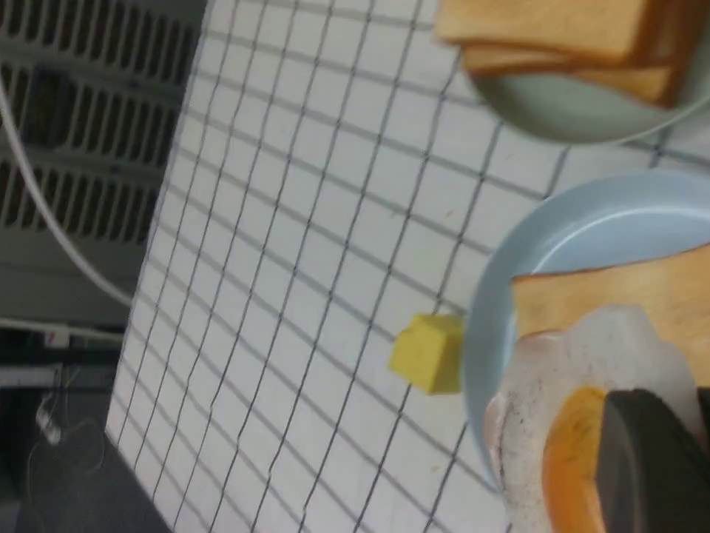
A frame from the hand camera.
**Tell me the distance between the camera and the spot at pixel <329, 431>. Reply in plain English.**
The z-distance from the camera to the spot at pixel <329, 431> is 46.5 centimeters.

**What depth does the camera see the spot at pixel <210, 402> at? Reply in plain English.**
The camera depth at the spot at pixel <210, 402> is 59.2 centimeters.

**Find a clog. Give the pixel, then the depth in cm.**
I don't see a clog.

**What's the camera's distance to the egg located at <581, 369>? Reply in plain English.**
The camera sees the egg located at <581, 369> at a depth of 14.7 centimeters.

